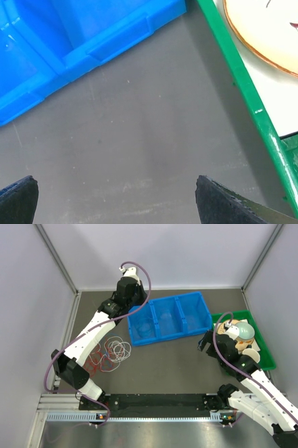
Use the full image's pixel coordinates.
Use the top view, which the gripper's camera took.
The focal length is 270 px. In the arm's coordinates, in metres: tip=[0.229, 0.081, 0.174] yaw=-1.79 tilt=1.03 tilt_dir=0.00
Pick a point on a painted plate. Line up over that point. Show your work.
Painted plate: pixel (285, 21)
Going straight down, the gripper lands at: (165, 178)
Offset right in the image ≈ 0.123 m
Offset up in the image ≈ 0.150 m
Image right, in the arm's axes = (cos(yaw), sin(yaw)) = (cos(-1.79), sin(-1.79)) = (-0.217, -0.976)
Image up, in the arm's axes = (-sin(yaw), cos(yaw)) = (0.976, -0.217)
Move = offset right · image right + offset up · image up = 0.123 · (-0.217, -0.976) + 0.150 · (0.976, -0.217) = (0.120, -0.153) m
Goal = tip + move = (0.229, 0.081) + (0.120, -0.153) = (0.349, -0.072) m
Length of the move = √(0.120² + (-0.153)²) = 0.194 m
Lined up before the move (within 0.02 m)? 0.194 ≥ 0.02, so no
